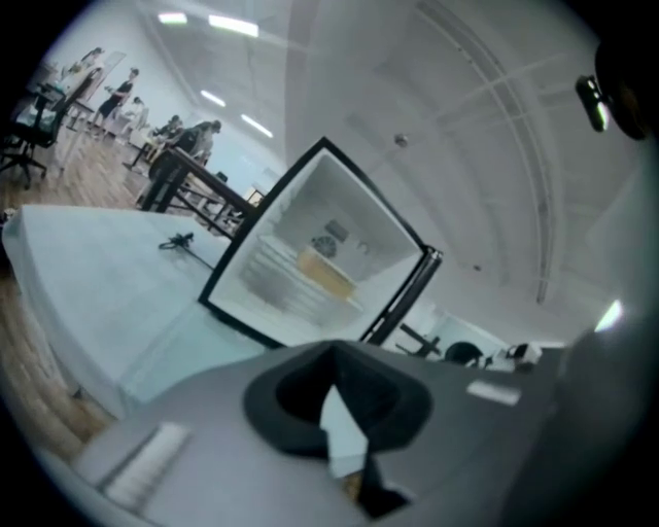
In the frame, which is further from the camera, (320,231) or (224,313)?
(320,231)

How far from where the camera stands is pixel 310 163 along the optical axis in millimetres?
286

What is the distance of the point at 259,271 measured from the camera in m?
0.49

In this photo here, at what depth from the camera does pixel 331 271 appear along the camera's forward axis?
328 mm

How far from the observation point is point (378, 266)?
1.706 ft

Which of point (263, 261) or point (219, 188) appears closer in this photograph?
point (263, 261)

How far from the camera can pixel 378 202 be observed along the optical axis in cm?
33.9

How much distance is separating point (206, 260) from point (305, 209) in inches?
15.86

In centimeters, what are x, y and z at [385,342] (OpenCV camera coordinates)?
(14.9, 21.4, 38.1)

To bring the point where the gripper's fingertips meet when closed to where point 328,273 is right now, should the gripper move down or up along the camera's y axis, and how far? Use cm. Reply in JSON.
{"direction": "up", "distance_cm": 3.2}

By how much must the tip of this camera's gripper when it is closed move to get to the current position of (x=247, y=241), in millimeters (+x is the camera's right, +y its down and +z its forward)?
(-172, -97, 174)

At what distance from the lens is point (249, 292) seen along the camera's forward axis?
1.360ft

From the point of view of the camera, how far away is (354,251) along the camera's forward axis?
567 mm

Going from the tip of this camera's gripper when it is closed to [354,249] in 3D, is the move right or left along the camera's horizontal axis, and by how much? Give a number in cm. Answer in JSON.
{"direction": "right", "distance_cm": 8.1}

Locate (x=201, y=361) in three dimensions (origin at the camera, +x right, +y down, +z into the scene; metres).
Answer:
(-0.220, 0.168, 0.192)

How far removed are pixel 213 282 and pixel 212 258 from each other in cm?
32.9

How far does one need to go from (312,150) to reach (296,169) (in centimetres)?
5.5

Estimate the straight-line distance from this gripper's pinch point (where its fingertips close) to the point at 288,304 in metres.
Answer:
0.46

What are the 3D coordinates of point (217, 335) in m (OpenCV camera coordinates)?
(-0.240, 0.153, 0.271)

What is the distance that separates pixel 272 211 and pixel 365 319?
0.36m

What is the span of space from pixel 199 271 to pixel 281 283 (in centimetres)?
27.2

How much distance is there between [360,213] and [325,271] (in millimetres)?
223

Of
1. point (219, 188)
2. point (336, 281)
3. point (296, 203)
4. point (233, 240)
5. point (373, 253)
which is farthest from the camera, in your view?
point (219, 188)

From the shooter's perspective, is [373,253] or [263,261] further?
[373,253]

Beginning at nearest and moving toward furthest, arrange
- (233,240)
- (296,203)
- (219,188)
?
(233,240) → (296,203) → (219,188)

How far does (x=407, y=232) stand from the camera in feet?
1.23

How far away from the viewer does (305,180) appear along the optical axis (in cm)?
34.0
